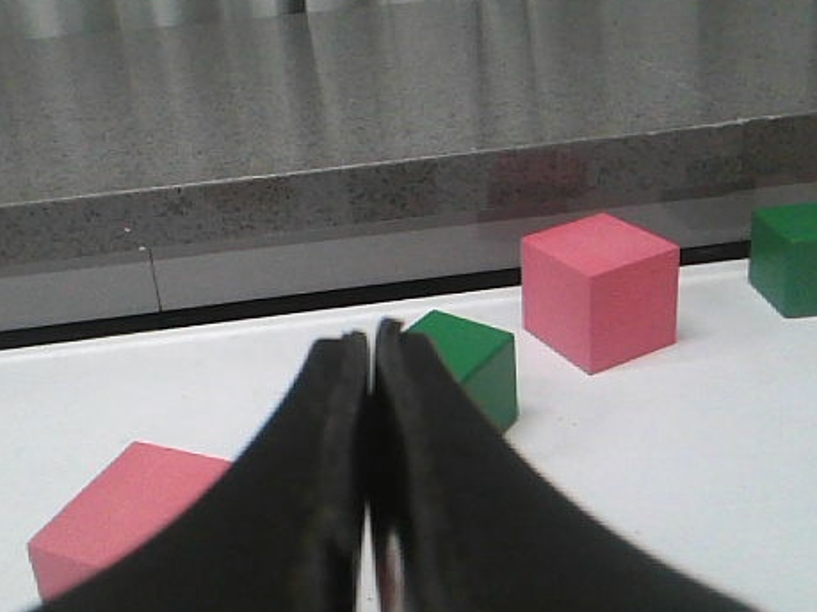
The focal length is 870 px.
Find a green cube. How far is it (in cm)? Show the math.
Pixel: (812, 251)
Endpoints: (813, 203), (813, 314)
Size in the image = 314 - 203 = 111 px
Physical size ~ 6.5 cm
Depth = focal length * physical size / size in the image = 870 * 6.5 / 111 = 50.9 cm
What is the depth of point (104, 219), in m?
0.529
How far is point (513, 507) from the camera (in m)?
0.075
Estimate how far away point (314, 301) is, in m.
0.573
